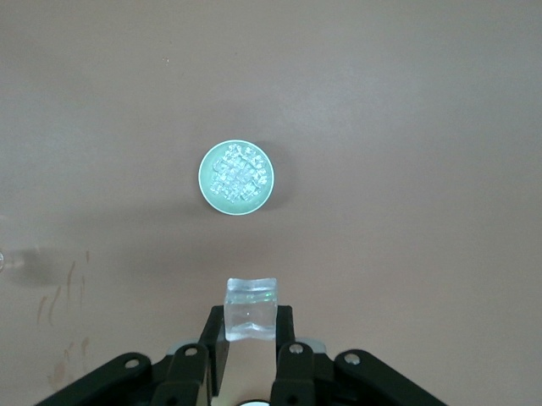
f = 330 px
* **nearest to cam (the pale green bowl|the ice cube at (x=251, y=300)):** ice cube
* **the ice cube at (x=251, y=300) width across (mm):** 23
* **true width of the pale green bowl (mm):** 134
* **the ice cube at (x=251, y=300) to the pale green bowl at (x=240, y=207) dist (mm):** 463
